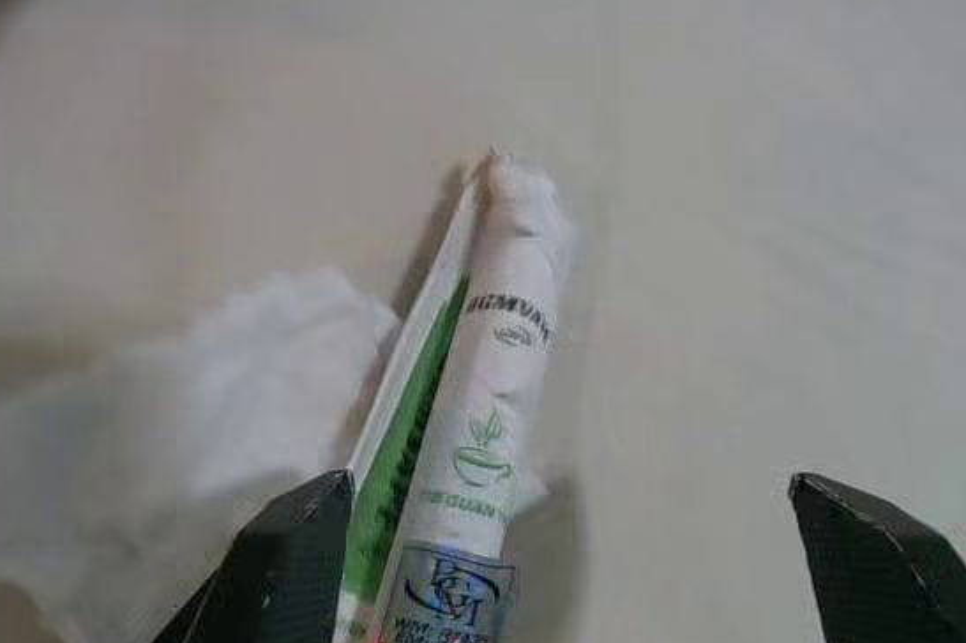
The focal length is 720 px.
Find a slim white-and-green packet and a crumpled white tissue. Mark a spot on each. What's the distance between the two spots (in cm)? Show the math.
Slim white-and-green packet: at (479, 447), depth ≈ 13.0 cm
Crumpled white tissue: at (145, 465), depth ≈ 11.1 cm
Offset in the image plane ≈ 5.1 cm
Depth offset = 13.0 - 11.1 = 1.9 cm
Straight-line distance = sqrt(offset in the image plane^2 + depth offset^2) = sqrt(5.1^2 + 1.9^2) = 5.4 cm
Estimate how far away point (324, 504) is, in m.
0.094
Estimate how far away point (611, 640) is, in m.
0.144
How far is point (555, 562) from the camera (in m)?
0.146
